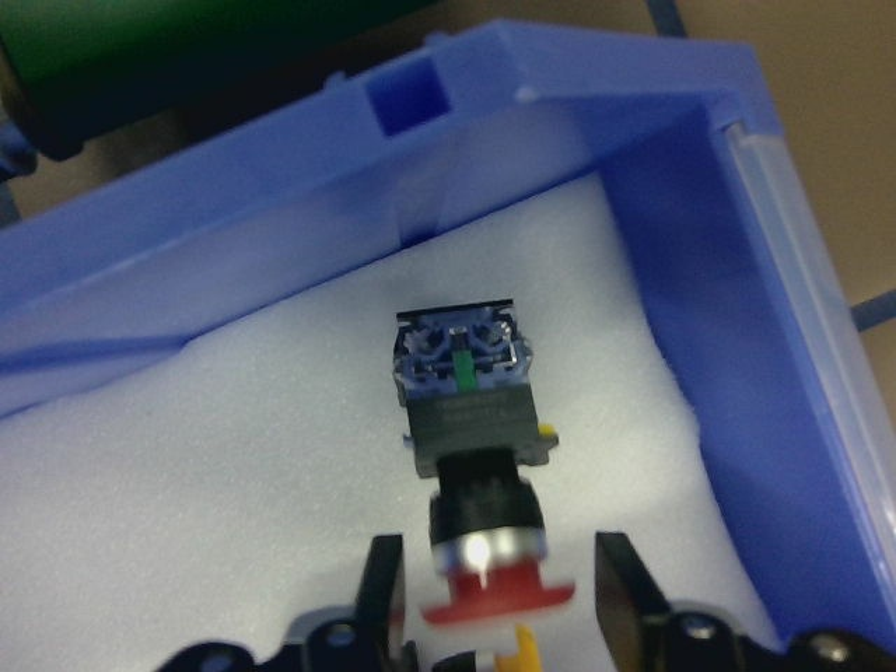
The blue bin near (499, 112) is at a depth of 3.7 inches.
